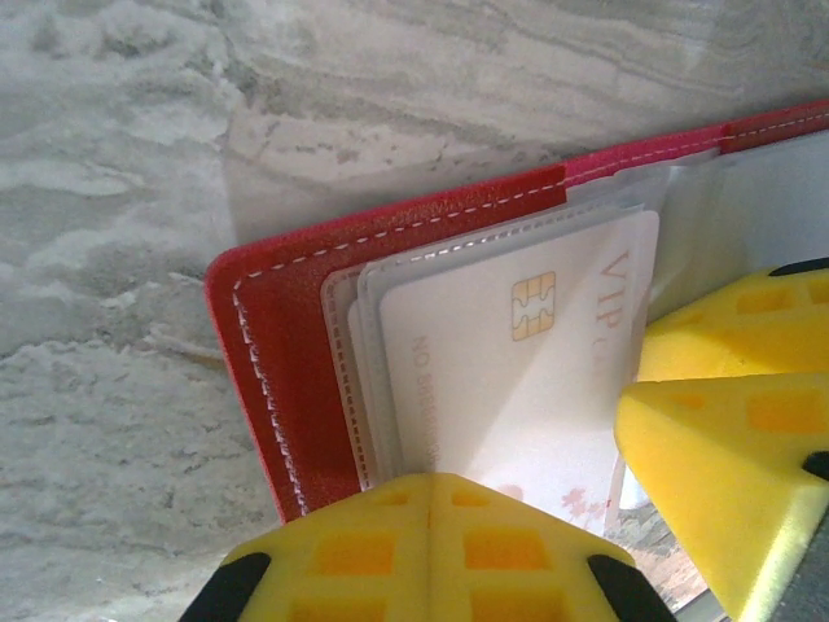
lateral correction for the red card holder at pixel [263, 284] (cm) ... left 2.3
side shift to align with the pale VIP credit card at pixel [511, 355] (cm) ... right 1.4
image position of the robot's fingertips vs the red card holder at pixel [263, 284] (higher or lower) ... lower
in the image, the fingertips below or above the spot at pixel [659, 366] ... below
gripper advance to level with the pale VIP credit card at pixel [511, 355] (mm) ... 9
